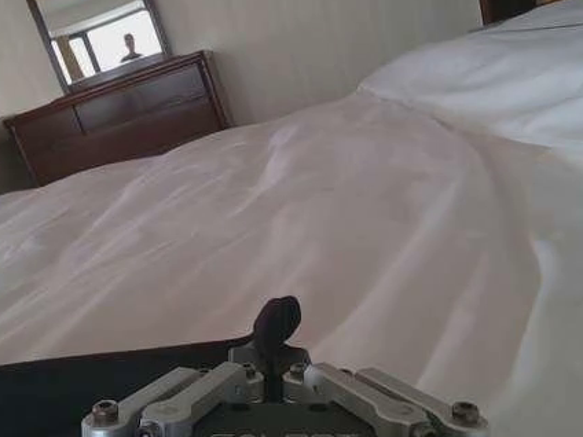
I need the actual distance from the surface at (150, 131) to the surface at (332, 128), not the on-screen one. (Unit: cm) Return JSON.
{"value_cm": 218.9}

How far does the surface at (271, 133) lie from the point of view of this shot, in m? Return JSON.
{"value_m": 1.113}

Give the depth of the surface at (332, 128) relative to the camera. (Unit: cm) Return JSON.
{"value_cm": 86.5}

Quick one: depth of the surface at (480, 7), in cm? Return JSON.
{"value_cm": 320.3}

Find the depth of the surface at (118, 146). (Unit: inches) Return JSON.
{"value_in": 113.2}

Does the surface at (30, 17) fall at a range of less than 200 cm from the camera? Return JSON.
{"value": false}

